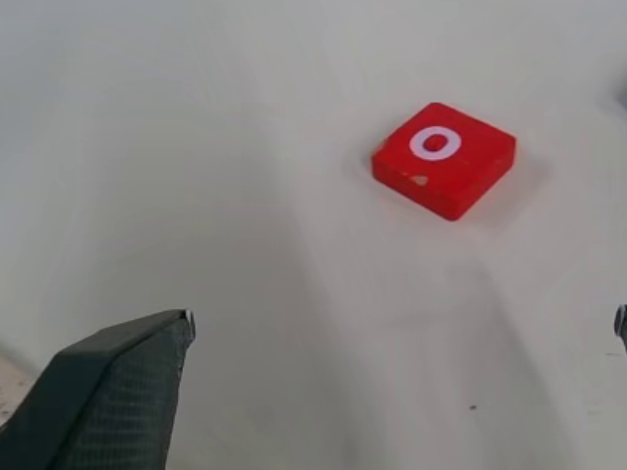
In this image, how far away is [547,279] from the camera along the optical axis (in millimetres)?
154

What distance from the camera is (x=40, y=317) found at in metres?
0.17

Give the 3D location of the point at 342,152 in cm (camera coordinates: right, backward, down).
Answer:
(1.0, -20.3, -2.6)

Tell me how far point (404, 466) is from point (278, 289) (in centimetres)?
6.1

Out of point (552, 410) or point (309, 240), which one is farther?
point (309, 240)

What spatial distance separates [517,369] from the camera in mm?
138

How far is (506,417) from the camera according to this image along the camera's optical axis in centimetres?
13.0

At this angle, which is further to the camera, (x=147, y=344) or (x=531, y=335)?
(x=531, y=335)

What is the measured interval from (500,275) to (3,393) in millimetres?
129

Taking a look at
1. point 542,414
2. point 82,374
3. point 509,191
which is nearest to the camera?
point 82,374

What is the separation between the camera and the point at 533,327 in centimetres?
14.5

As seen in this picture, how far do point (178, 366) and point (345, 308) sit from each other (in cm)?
6.6

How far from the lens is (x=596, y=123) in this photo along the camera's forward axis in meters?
0.19

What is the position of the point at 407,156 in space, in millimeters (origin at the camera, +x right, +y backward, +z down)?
(27, -181, -23)

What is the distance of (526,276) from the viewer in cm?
15.6

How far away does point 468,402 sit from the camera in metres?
0.14

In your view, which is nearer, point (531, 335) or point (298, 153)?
point (531, 335)

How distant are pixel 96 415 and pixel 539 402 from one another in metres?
0.10

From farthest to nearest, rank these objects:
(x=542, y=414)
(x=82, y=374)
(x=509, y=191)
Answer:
(x=509, y=191), (x=542, y=414), (x=82, y=374)

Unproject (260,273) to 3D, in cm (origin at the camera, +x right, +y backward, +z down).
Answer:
(-1.4, -17.4, 1.1)

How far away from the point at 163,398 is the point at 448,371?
0.07 m

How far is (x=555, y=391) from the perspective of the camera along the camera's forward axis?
0.13 m

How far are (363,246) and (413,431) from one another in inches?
2.28
